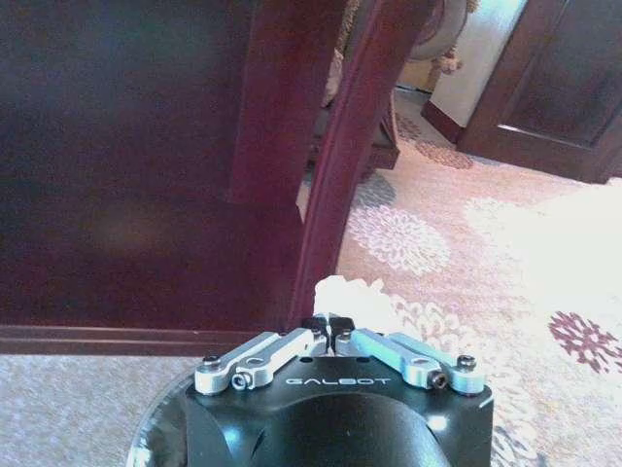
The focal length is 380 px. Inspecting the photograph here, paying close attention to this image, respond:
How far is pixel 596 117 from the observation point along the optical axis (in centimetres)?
172.0

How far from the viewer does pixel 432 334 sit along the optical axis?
806 millimetres

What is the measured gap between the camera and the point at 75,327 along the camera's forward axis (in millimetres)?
576

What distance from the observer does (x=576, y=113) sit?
172.3 centimetres

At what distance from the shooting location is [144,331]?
600mm

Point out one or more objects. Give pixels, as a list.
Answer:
- crumpled white paper scrap [351,294]

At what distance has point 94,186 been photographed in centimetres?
78.2

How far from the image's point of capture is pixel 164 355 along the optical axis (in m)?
0.631

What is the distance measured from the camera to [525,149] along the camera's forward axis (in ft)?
5.884
